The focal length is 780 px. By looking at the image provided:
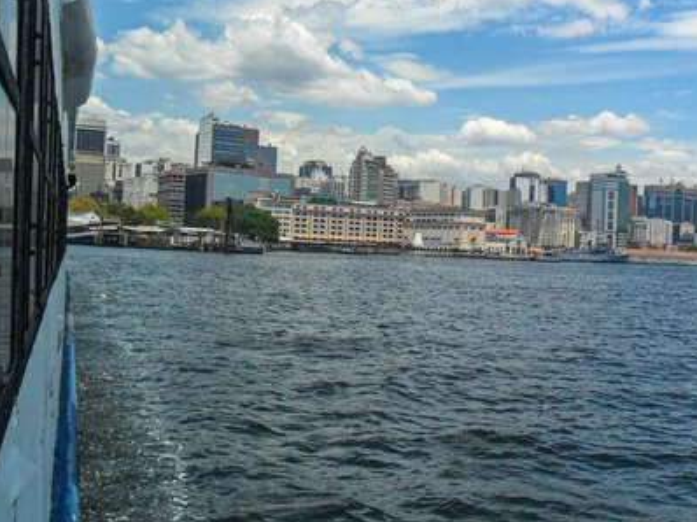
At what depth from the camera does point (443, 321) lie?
124 ft

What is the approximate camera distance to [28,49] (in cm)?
294

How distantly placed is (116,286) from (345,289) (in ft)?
53.0

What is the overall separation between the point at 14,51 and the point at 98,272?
67.9 m

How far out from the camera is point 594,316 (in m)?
44.3

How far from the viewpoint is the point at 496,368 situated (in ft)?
77.2

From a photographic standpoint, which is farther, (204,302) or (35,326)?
(204,302)

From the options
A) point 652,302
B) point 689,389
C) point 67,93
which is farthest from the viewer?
point 652,302

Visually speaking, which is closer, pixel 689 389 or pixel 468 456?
pixel 468 456

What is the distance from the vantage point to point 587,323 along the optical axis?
39.7m

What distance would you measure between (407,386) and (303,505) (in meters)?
9.17

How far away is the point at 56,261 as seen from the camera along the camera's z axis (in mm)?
10880

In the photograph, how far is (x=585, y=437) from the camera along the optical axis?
15554 mm

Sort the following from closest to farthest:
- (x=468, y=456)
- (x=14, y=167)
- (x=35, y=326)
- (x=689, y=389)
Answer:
1. (x=14, y=167)
2. (x=35, y=326)
3. (x=468, y=456)
4. (x=689, y=389)

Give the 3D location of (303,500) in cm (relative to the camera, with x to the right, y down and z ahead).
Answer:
(-62, 340, 1145)

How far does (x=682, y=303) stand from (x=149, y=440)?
55489 mm

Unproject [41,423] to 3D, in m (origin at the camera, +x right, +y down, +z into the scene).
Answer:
(-1.77, 0.93, 4.74)

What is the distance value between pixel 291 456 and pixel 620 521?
543cm

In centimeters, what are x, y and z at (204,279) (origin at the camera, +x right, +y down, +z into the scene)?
(-1142, 142, 6349)

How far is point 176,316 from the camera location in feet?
114

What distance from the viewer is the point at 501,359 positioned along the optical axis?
25.3m

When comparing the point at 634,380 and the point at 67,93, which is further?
the point at 634,380

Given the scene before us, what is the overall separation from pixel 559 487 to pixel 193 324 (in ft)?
70.6
